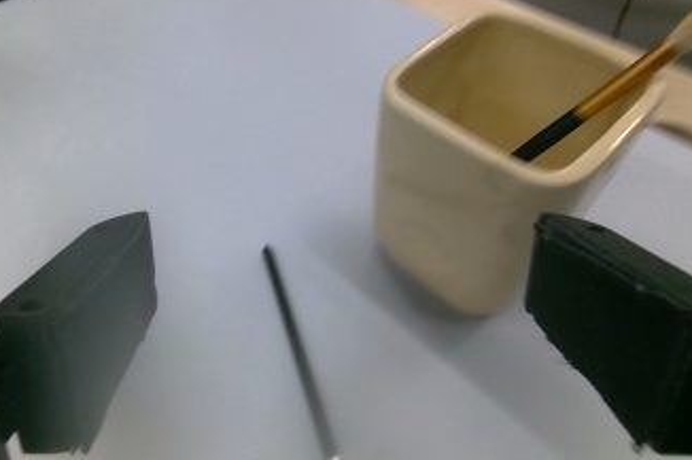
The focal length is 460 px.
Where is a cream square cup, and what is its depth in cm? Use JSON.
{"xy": [506, 71], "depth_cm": 21.2}
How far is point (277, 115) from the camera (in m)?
0.334
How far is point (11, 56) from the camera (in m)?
0.409
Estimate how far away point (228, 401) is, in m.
0.218
